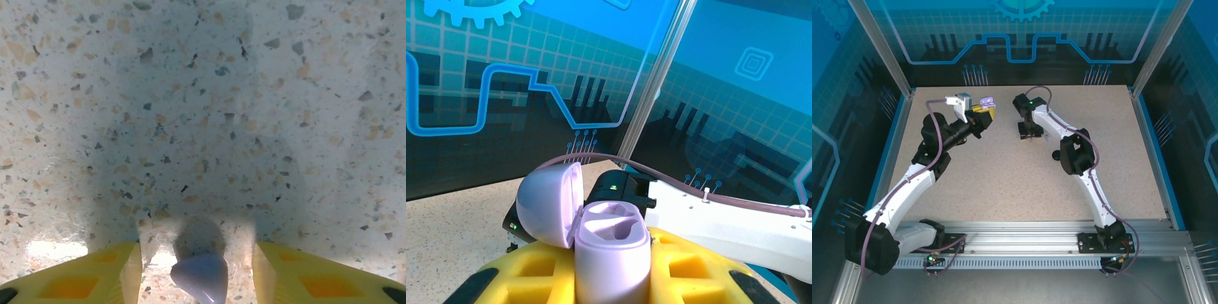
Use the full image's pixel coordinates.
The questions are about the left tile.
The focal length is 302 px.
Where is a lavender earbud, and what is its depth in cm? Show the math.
Location: (203, 279)
Endpoints: (182, 289), (227, 289)
Apparent size = 227 − 182 = 45 px
Real size ≈ 1.3 cm
Depth = focal length × real size ÷ apparent size = 302 × 1.3 ÷ 45 = 8.7 cm
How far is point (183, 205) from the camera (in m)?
0.089
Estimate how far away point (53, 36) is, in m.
0.075
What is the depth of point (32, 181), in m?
0.087
